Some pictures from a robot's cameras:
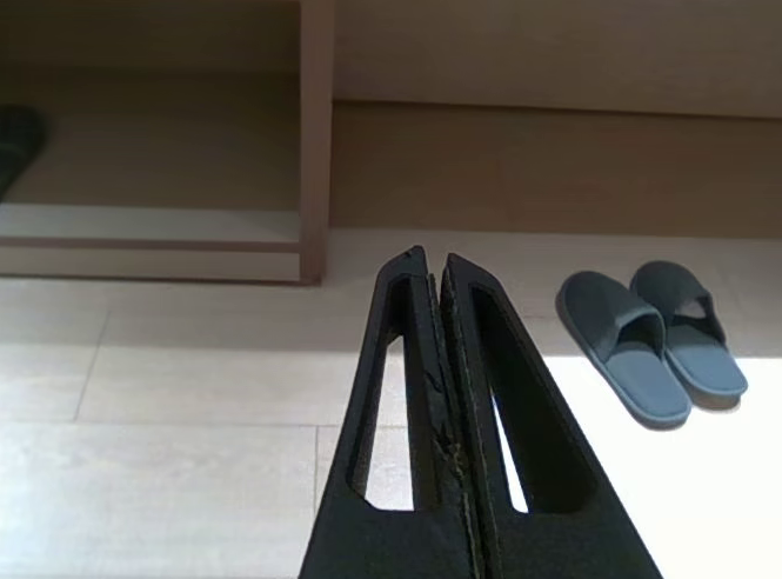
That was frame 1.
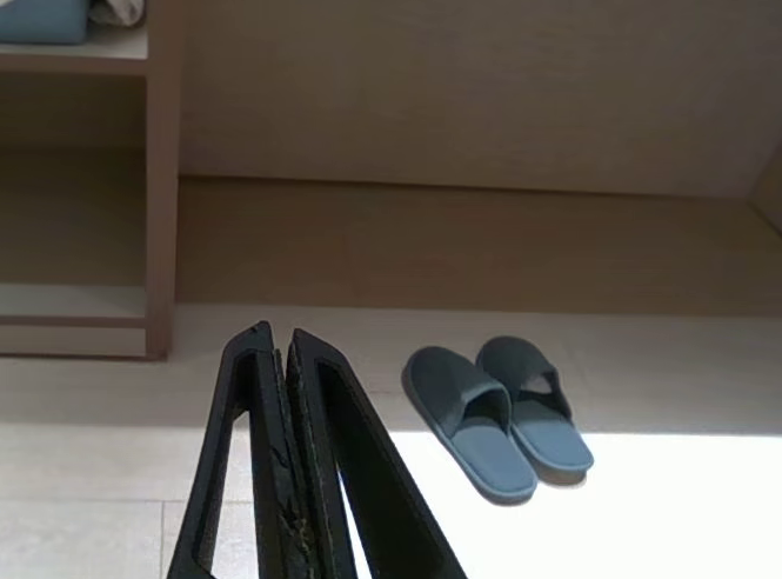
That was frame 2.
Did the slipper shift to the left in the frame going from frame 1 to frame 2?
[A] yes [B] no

A

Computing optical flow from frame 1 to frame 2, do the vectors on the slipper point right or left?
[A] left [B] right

A

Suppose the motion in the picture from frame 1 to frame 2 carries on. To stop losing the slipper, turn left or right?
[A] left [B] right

A

